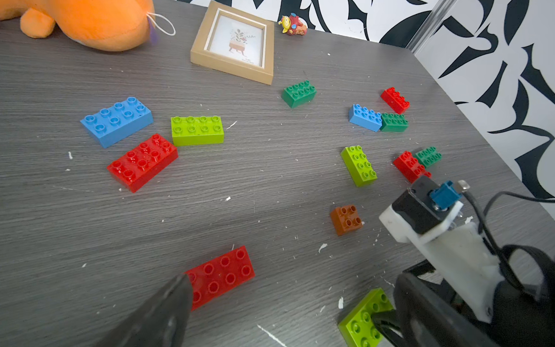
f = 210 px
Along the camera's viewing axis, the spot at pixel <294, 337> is 219 mm out.
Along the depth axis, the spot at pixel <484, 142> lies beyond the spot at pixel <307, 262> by 282 mm.
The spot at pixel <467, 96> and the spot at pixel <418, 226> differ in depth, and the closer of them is the spot at pixel <418, 226>.
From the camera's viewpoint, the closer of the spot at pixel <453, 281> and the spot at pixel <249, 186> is the spot at pixel <453, 281>.
